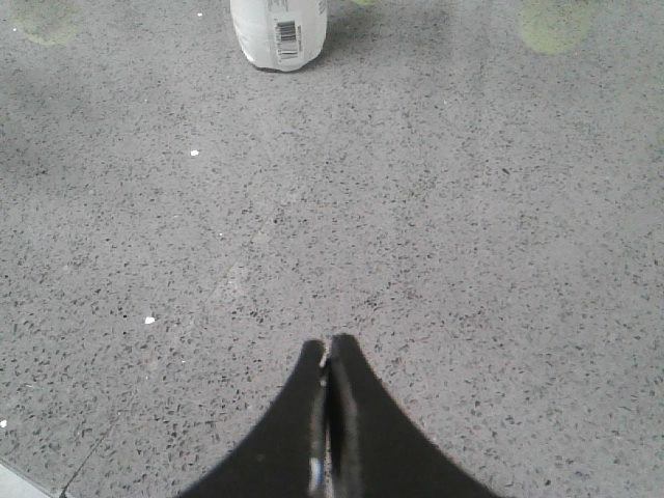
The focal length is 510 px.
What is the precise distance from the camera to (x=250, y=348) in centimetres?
26.4

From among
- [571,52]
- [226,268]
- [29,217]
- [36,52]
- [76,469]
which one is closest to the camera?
[76,469]

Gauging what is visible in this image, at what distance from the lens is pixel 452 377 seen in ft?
0.815

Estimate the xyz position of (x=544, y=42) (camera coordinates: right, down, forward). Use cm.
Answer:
(18.0, -16.3, 43.0)

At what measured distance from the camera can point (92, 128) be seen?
0.386 meters

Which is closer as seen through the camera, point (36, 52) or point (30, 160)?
point (30, 160)

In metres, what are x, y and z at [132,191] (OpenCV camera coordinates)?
(-0.130, -0.030, 0.341)

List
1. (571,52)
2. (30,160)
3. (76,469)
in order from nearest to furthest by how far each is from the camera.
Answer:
(76,469)
(30,160)
(571,52)

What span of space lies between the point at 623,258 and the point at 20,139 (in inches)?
16.21

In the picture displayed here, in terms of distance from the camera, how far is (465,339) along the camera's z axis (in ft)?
0.855

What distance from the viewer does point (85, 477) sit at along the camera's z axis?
0.228 meters

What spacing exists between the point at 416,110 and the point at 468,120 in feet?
0.126

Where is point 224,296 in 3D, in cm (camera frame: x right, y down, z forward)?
(-5.8, 3.3, 28.5)

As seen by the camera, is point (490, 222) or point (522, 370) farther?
point (490, 222)

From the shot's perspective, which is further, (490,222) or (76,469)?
(490,222)

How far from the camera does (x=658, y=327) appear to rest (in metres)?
0.260

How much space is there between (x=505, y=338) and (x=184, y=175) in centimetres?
22.7

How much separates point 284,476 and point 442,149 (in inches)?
12.31

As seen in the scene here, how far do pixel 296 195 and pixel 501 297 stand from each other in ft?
0.460

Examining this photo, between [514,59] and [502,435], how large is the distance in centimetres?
30.5

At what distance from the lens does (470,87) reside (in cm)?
39.5

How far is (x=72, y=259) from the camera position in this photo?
306 mm

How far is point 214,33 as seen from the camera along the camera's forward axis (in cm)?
46.4
